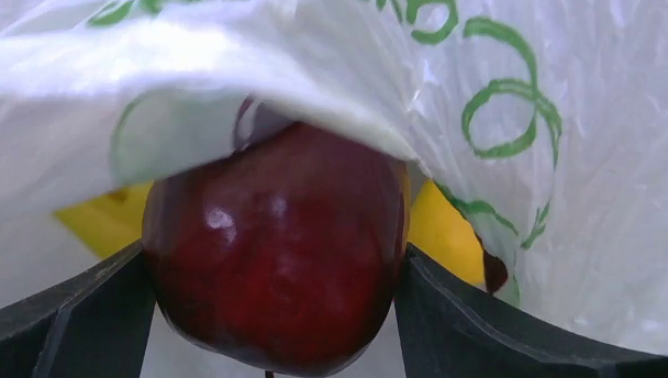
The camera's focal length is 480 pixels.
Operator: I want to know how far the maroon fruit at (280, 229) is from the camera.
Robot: 10.6 centimetres.
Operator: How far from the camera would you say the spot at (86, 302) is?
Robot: 9.2 centimetres.
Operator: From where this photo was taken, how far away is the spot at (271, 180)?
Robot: 10.9 centimetres.
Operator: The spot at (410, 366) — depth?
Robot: 12.7 centimetres.
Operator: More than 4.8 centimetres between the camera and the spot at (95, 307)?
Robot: Yes.
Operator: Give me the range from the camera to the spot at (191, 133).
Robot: 10.3 centimetres.
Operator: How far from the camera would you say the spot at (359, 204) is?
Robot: 11.5 centimetres.
